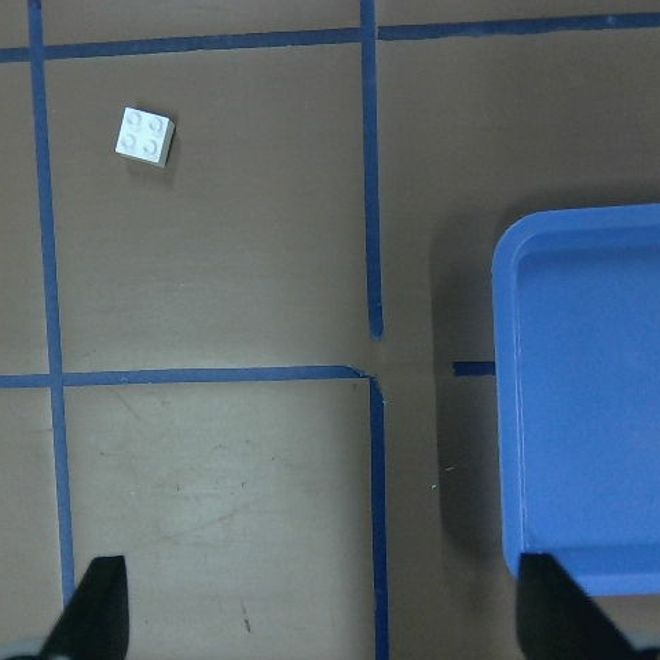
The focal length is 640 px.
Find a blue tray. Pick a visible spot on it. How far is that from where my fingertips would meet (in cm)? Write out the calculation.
Where the fingertips would meet: at (325, 561), depth ≈ 16.0 cm
Blue tray: at (604, 289), depth ≈ 45.2 cm
Ahead = object depth − fingertip depth = 45.2 − 16.0 = 29.2 cm
Right of the fingertips ≈ 22.1 cm
Down from the fingertips ≈ -8.8 cm
Distance = √(ahead² + right² + down²) = √(29.2² + 22.1² + (-8.8)²) = 37.7 cm
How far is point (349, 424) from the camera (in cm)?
47.3
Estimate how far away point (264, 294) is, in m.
0.470
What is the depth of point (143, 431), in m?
0.484
